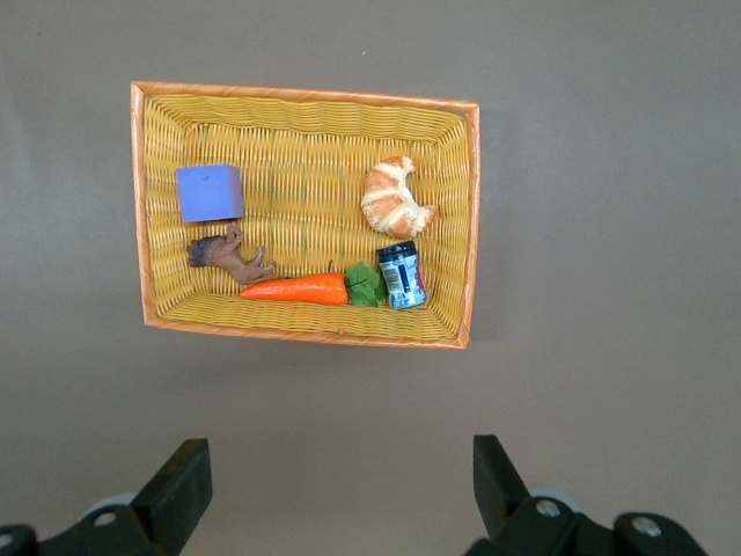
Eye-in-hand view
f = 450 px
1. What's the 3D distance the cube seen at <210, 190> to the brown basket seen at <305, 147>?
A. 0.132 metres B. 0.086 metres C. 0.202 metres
A. 0.132 metres
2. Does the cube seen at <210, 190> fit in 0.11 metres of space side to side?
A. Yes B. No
A. Yes
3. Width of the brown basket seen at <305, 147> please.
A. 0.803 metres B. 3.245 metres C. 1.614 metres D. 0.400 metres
D. 0.400 metres
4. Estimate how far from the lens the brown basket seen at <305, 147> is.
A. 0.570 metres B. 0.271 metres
A. 0.570 metres
